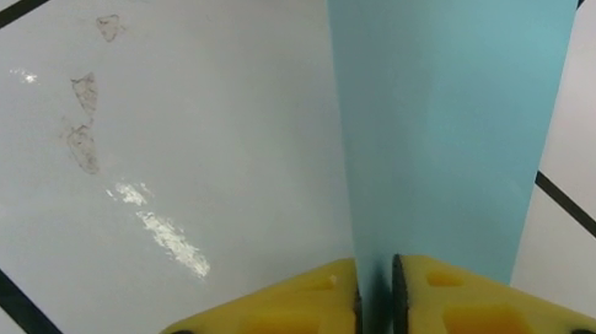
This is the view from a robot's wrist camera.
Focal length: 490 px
The in-plane displacement between the gripper axis and the paper located at (450, 21) amounts to 1.9 centimetres right and 3.3 centimetres up.
Along the tool axis, the paper located at (450, 21) sits beyond the tool tip by 6.3 centimetres.
